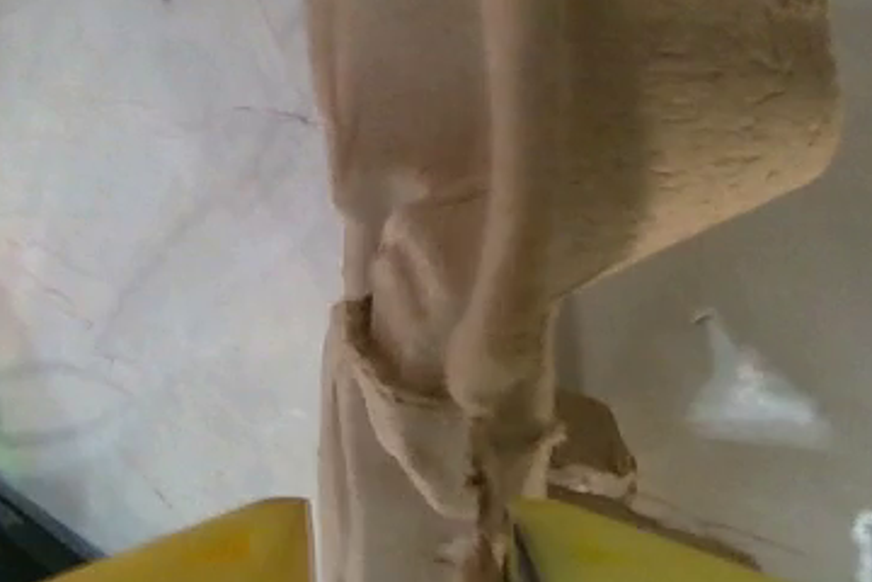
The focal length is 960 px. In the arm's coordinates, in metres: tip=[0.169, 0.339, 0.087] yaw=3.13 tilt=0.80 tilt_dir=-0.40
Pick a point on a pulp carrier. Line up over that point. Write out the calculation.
Pulp carrier: at (575, 40)
Where the gripper would land: (739, 351)
Gap right in the picture ≈ 0.009 m (measured parallel to the ground, though from here the point appears left of the landing spot)
Gap up in the picture ≈ 0.049 m
Picture right, in the arm's axes = (cos(yaw), sin(yaw)) = (cos(3.13), sin(3.13)) = (-1.000, 0.012)
Picture up, in the arm's axes = (-sin(yaw), cos(yaw)) = (-0.012, -1.000)
Move = gap right · picture right + gap up · picture up = 0.009 · (-1.000, 0.012) + 0.049 · (-0.012, -1.000) = (-0.010, -0.049) m
Target = tip + move = (0.169, 0.339) + (-0.010, -0.049) = (0.159, 0.290) m
Distance to move = √((-0.010)² + (-0.049)²) = 0.050 m
Lined up to begin with (within 0.02 m)? 0.050 ≥ 0.02, so no
